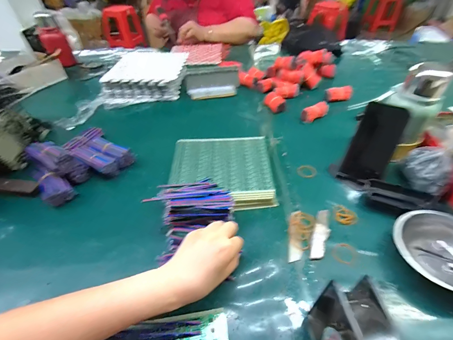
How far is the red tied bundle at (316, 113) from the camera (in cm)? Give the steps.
Edge pixels: (300, 118), (329, 106)
Real size ≈ 7.9 cm
Size in pixels = √((329 - 300)² + (118 - 106)²) = 31 px
Focal length ≈ 240 px
Distance from the camera = focal length × real size / size in pixels = 240 × 7.9 / 31 = 61.2 cm
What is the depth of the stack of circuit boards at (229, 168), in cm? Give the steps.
Edge pixels: (168, 179), (273, 179)
Real size ≈ 21.9 cm
Size in pixels = 273 - 168 = 105 px
Distance from the camera = focal length × real size / size in pixels = 240 × 21.9 / 105 = 50.1 cm
